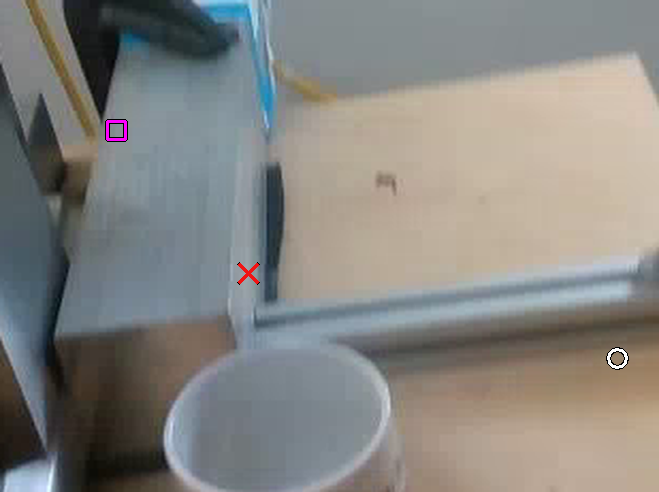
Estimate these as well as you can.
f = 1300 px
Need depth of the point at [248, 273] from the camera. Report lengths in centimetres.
59.8 cm.
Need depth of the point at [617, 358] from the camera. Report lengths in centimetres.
58.3 cm.
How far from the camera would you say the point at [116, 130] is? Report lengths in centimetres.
67.3 cm.
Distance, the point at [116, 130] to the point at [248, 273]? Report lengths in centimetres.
12.8 cm.
